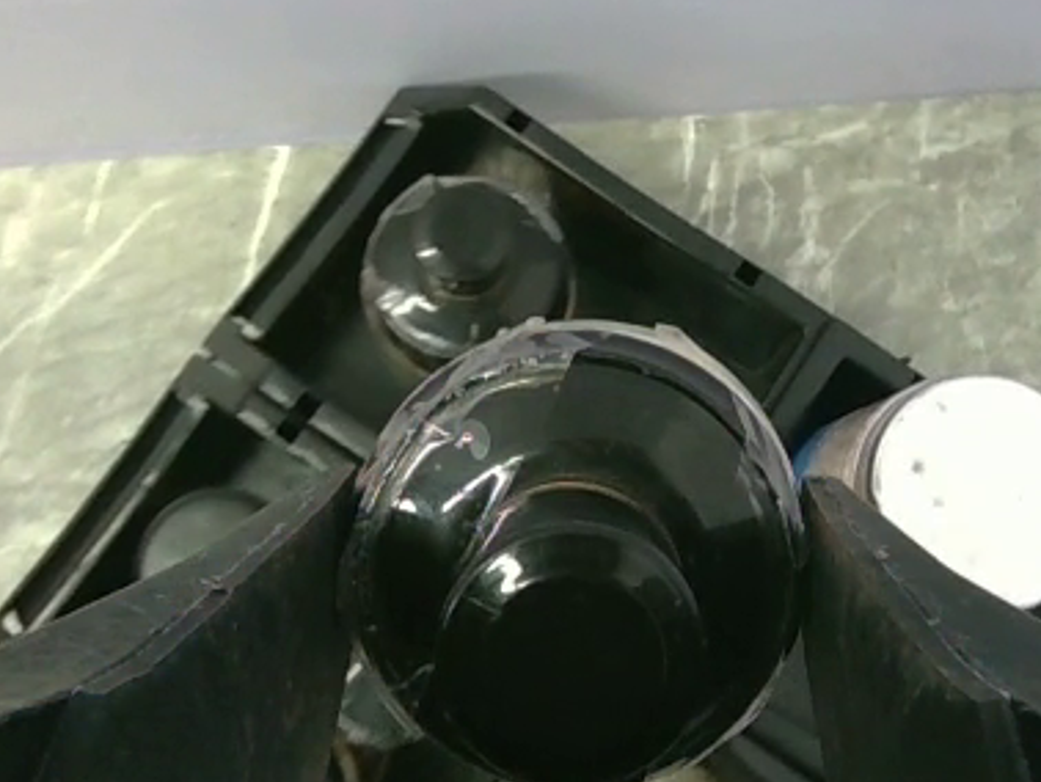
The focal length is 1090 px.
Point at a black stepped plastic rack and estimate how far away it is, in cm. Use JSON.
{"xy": [293, 384], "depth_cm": 32.9}
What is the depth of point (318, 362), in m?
0.407
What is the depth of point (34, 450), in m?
0.396
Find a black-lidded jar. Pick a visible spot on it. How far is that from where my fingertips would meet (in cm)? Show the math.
Where the fingertips would meet: at (576, 498), depth ≈ 14.9 cm
Black-lidded jar: at (574, 601), depth ≈ 10.1 cm
Ahead = object depth - fingertip depth = 10.1 - 14.9 = -4.8 cm
Right of the fingertips ≈ 0.1 cm
Down from the fingertips ≈ 0.4 cm
Distance = sqrt(ahead^2 + right^2 + down^2) = sqrt((-4.8)^2 + 0.1^2 + 0.4^2) = 4.8 cm
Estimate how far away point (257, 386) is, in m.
0.329
